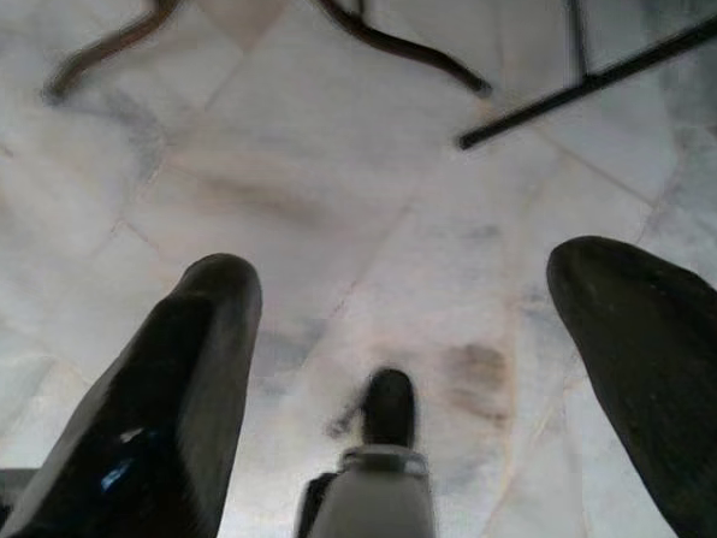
Question: Work out how far the tiled floor @ (267, 201) is from the camera's viewpoint. Roughly is fine. Reply in plain English.
Answer: It's roughly 0.67 m from the lens.

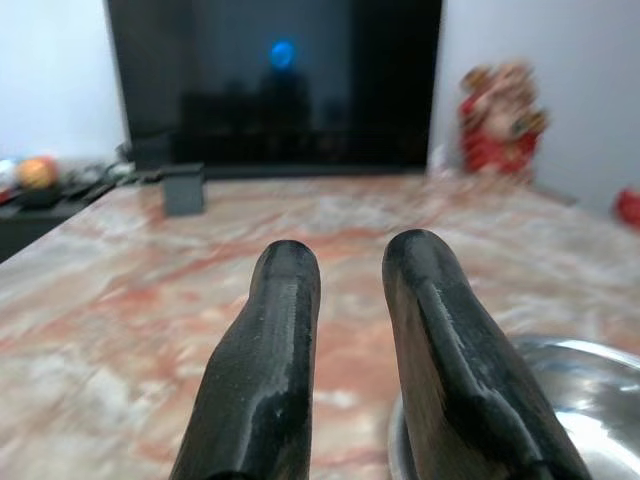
Question: Work out how far the plate @ (561, 350) is from the camera's viewpoint. Roughly is fine. Reply in plain English.
Answer: It's roughly 0.26 m from the lens.

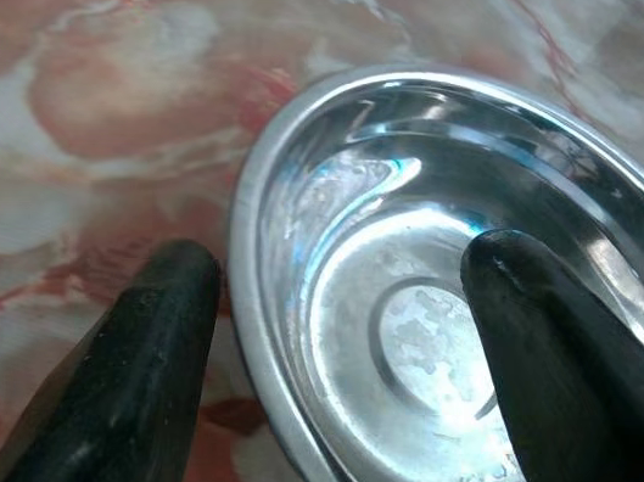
Question: Work out how far point (358, 27) is from the camera's viewpoint. Roughly is fine. Reply in plain English.
Answer: It's roughly 0.25 m from the lens.

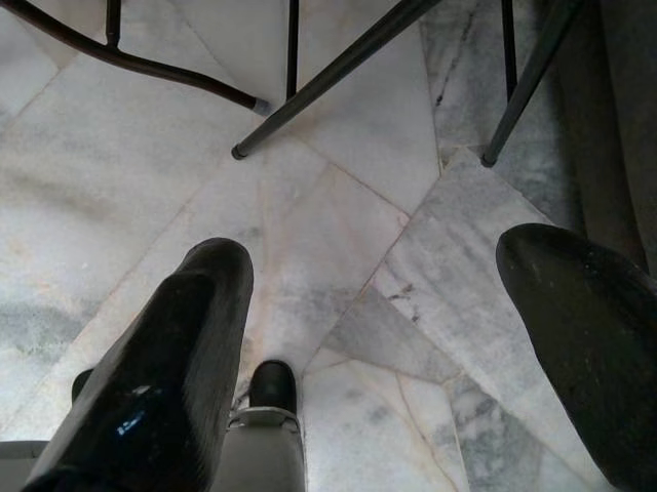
Question: Work out how far the pale marble floor @ (339, 236) is from the camera's viewpoint. Roughly is fine. Reply in plain English.
Answer: It's roughly 0.68 m from the lens.

